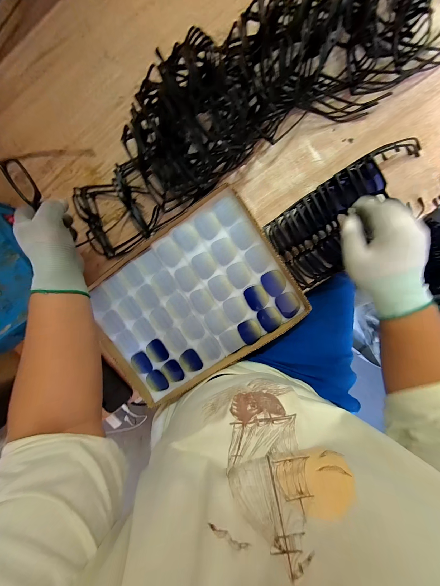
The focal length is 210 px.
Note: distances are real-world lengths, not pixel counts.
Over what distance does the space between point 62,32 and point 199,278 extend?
56.6cm

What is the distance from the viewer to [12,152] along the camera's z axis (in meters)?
0.455

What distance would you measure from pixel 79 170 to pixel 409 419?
723 mm

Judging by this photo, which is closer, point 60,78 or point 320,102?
point 320,102

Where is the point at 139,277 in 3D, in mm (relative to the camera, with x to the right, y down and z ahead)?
(-168, -32, 436)

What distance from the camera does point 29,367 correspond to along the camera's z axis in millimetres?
271

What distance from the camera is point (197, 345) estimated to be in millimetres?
445

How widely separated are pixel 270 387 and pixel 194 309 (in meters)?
0.206

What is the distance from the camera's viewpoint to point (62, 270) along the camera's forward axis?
11.99 inches

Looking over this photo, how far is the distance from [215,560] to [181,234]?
16.37 inches

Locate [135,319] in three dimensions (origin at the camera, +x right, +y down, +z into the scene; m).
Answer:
(-0.180, 0.058, 0.452)

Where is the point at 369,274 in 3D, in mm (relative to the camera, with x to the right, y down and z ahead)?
(196, -24, 276)

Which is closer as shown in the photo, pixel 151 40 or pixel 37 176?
pixel 151 40

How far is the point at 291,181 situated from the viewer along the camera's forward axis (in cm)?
42.0

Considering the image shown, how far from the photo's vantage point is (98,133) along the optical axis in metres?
0.444

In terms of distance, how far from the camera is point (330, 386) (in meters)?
0.406

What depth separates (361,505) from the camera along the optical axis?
0.188 meters

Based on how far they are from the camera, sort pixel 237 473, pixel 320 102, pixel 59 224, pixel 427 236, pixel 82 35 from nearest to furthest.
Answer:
pixel 237 473 < pixel 427 236 < pixel 59 224 < pixel 320 102 < pixel 82 35

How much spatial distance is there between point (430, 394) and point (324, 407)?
12.5cm

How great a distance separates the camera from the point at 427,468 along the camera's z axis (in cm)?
20.4

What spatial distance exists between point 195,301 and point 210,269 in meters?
0.073

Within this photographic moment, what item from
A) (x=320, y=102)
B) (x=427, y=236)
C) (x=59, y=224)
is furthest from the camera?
(x=320, y=102)

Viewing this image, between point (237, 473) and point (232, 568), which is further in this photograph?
point (237, 473)
